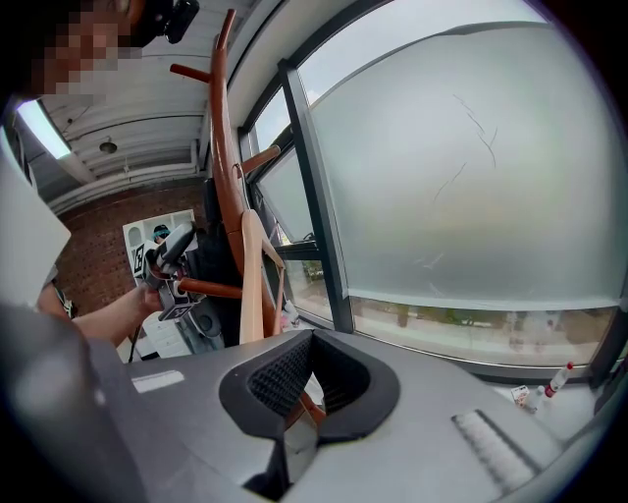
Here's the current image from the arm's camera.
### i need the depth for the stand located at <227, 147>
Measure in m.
0.174

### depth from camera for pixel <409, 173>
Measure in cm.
52.5

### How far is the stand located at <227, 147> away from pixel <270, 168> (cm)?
122.5

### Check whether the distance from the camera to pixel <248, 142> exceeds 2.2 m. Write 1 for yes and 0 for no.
0

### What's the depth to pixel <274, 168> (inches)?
47.6

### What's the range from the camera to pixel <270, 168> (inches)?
47.1

